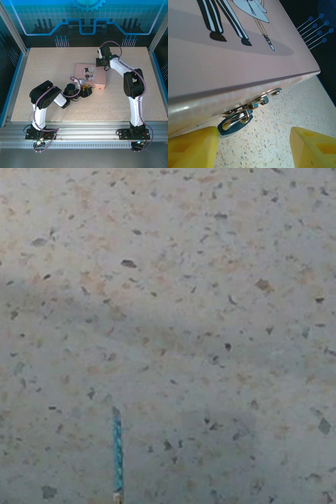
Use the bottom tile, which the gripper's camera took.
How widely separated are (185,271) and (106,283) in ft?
0.077

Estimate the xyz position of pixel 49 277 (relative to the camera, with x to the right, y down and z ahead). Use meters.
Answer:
(-0.036, -0.018, 0.177)

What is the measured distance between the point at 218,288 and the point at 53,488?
0.242 feet

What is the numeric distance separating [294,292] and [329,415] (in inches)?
1.38

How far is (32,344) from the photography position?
0.173 meters

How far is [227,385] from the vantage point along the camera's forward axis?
0.168 meters

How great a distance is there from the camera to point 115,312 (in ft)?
0.569

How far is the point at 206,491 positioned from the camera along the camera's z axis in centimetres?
16.4

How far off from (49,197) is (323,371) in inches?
3.79

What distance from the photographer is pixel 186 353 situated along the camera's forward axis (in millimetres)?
170

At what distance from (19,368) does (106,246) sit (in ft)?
0.148

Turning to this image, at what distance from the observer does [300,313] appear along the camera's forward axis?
170mm

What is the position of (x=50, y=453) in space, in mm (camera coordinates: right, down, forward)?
(-34, 33, 167)

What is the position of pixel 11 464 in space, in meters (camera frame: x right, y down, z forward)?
(-0.045, 0.037, 0.168)

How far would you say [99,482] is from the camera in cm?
16.5

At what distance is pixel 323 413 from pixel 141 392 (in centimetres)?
5.0

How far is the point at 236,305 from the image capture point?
172 mm

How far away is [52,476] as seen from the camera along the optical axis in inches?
6.55
